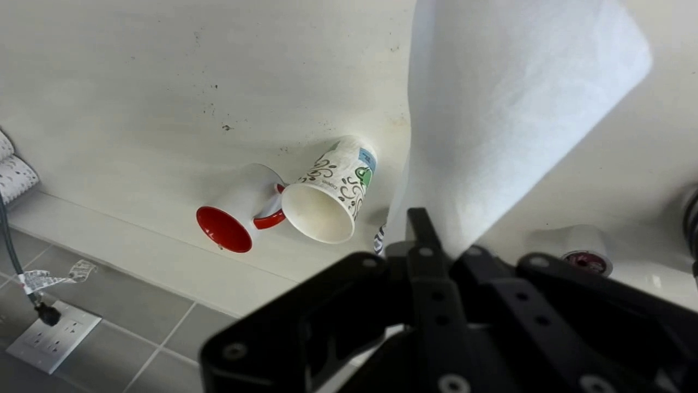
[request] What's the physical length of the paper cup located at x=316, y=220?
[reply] about 12.7cm
